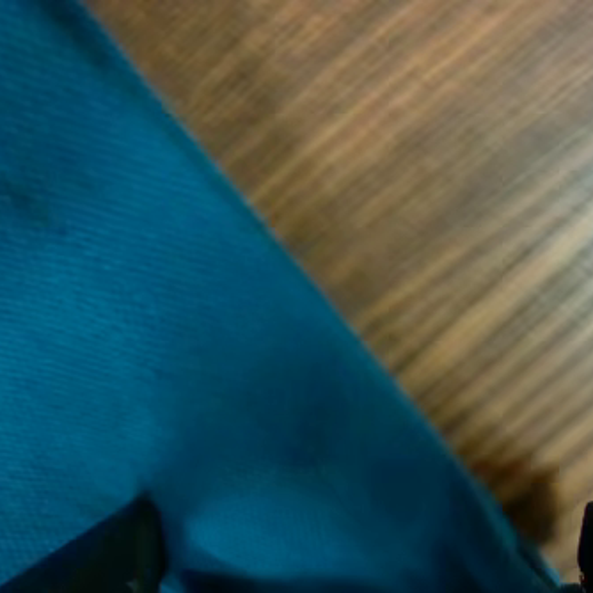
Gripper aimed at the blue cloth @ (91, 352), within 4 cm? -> no
